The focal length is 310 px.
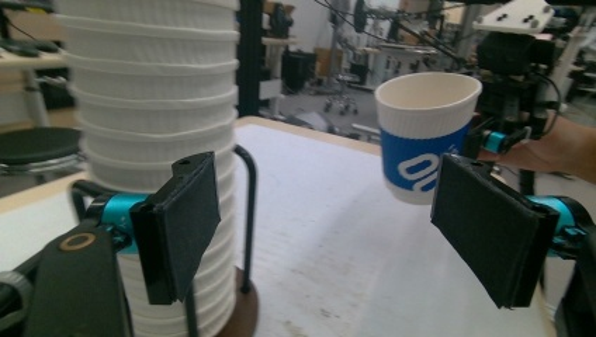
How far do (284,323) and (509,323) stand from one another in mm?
187

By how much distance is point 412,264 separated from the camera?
0.306 m

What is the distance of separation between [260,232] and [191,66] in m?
0.232

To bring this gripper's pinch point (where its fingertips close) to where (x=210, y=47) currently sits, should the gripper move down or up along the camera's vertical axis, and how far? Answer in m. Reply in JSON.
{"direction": "up", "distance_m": 0.061}

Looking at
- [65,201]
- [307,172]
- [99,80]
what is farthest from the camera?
[307,172]

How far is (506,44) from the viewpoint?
25.8 centimetres

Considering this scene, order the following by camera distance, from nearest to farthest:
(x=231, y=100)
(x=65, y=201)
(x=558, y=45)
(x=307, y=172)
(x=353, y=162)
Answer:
(x=231, y=100)
(x=558, y=45)
(x=65, y=201)
(x=307, y=172)
(x=353, y=162)

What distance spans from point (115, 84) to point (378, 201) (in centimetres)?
35.4

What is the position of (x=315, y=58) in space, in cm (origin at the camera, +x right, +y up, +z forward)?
(25.2, 160.0, 442.6)

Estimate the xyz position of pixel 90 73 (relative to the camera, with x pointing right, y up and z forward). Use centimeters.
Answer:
(-8.5, 3.9, 12.4)

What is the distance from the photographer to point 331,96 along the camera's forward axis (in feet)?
13.459

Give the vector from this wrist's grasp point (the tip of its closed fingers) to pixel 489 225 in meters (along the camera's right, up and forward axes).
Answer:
(0.038, -0.007, -0.038)

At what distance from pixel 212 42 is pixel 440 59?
63.09 inches

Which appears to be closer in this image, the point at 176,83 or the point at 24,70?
the point at 176,83

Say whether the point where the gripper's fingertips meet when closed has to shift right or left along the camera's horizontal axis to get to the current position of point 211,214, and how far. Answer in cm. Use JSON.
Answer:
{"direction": "left", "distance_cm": 3.6}

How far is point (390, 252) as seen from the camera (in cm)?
32.1

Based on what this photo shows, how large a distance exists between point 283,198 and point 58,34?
8.085 ft

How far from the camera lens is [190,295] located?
163 millimetres

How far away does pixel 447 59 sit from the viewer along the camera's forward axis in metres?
1.535

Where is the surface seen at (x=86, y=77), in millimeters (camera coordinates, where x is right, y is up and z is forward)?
(-88, 38, 125)

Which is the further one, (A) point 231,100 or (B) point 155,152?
(A) point 231,100

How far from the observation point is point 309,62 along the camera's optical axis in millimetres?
4291

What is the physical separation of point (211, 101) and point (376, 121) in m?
3.245

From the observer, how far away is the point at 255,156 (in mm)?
515

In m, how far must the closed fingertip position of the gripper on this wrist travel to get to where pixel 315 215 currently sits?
0.261

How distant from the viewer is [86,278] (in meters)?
0.053
